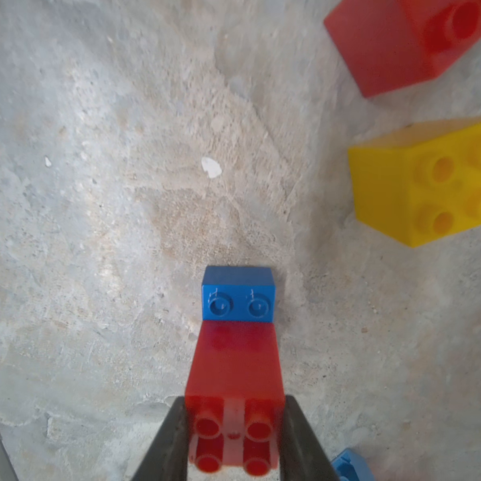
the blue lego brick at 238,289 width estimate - 3.1 cm
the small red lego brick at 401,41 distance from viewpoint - 7.9 cm
